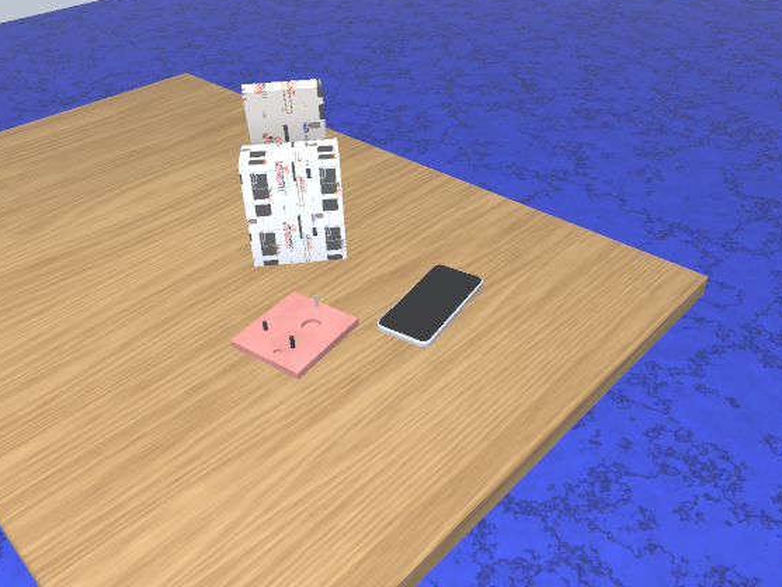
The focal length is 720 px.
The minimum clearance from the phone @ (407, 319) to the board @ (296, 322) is 2.2 cm.
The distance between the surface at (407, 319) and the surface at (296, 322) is 12.9 cm.
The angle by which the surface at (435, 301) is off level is 0°.
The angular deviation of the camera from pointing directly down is 53°.
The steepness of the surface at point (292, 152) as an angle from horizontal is 0°.
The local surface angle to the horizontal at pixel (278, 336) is 0°.
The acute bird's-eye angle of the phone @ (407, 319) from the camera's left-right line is 57°.
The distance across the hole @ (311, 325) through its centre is 2.3 cm.
